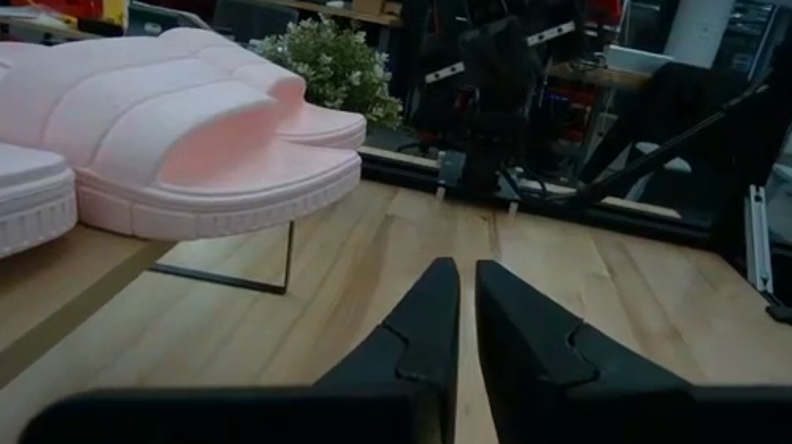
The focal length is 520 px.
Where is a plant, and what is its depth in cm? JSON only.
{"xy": [324, 51], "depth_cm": 60.2}
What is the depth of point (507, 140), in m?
0.75
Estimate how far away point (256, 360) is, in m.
0.36
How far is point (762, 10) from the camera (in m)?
4.84
